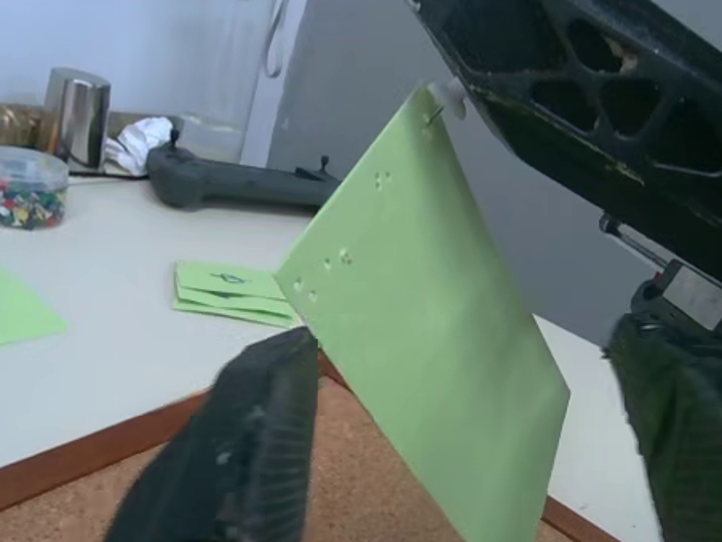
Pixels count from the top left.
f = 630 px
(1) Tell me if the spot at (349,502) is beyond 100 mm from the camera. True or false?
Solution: True
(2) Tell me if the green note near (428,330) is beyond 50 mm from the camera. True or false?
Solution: True
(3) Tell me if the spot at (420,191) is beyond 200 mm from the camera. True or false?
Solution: False
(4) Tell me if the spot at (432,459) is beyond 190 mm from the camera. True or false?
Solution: False
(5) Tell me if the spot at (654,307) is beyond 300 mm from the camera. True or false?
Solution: False
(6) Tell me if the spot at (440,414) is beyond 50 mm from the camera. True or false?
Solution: True
